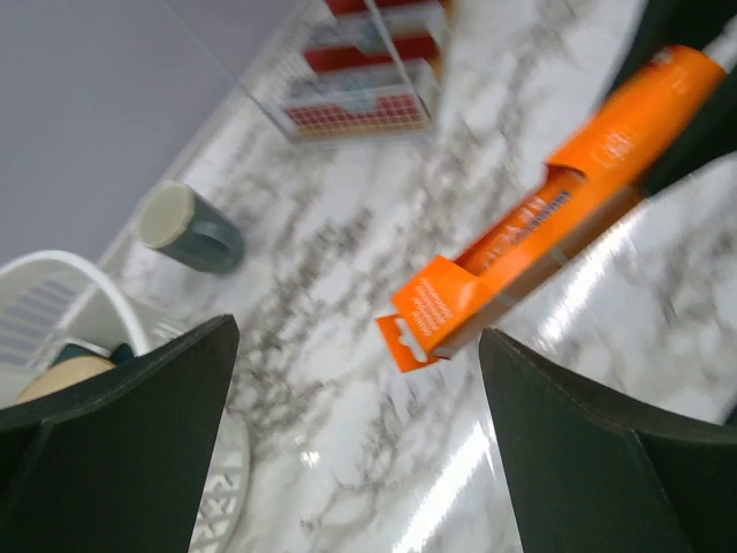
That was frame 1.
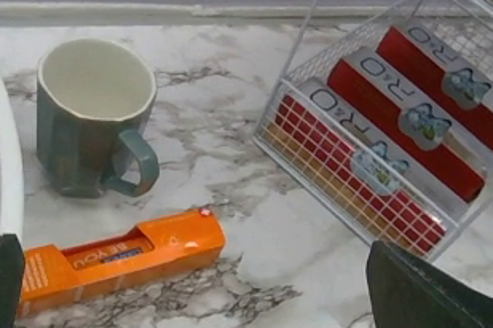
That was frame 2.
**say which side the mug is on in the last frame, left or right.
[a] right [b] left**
[b] left

